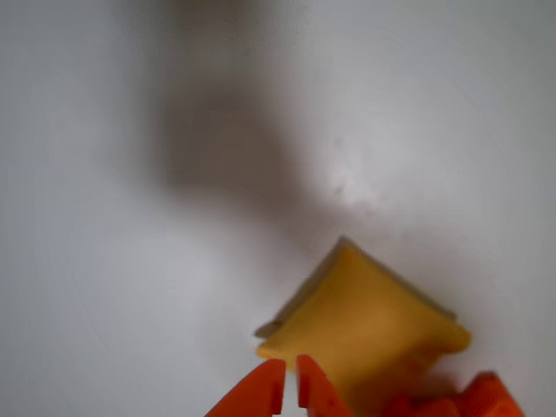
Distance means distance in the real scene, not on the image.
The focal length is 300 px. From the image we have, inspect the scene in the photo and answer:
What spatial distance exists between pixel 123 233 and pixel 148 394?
0.359 feet

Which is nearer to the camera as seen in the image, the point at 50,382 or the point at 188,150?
the point at 188,150

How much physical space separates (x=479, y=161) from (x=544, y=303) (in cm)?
8.5

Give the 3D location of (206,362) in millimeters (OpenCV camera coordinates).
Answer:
(-40, 87, 176)

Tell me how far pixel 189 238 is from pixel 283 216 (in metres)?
0.05

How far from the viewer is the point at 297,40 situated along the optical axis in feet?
0.42

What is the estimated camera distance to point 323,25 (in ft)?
0.41

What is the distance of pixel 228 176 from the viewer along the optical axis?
0.14m

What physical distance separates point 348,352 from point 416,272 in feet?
0.17

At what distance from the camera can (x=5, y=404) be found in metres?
0.21

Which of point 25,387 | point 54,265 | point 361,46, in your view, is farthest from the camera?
point 25,387

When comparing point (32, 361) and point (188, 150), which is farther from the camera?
point (32, 361)

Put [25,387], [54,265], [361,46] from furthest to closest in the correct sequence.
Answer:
1. [25,387]
2. [54,265]
3. [361,46]

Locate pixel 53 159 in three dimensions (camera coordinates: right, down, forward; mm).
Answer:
(-109, -26, 147)

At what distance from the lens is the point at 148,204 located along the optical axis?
0.15 meters

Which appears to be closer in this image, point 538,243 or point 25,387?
point 538,243

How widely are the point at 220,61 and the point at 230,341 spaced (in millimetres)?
143

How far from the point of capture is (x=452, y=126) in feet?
0.44

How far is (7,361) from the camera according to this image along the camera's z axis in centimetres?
19.7

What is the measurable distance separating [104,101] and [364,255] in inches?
5.52

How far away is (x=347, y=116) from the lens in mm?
136

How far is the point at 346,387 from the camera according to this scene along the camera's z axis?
149 millimetres

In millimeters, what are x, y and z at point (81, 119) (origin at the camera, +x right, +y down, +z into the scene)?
(-91, -44, 141)
